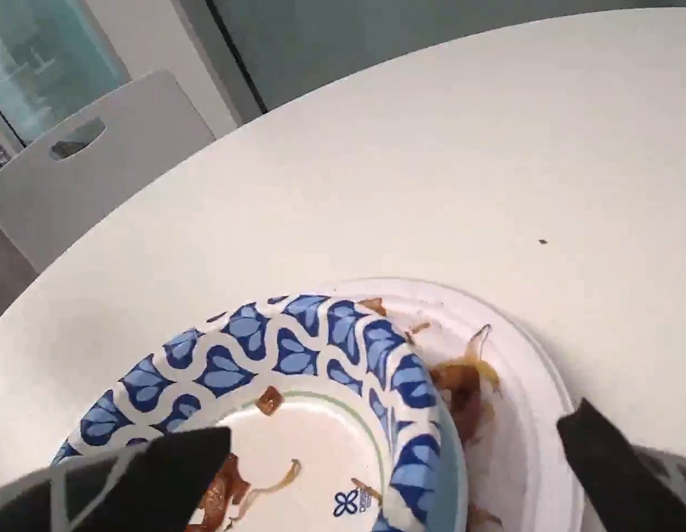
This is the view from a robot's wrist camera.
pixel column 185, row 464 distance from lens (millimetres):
97
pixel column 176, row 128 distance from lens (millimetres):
1159
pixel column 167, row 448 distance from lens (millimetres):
93
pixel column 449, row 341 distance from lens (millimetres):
261
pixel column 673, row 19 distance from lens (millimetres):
483
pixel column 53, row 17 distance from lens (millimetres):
1958
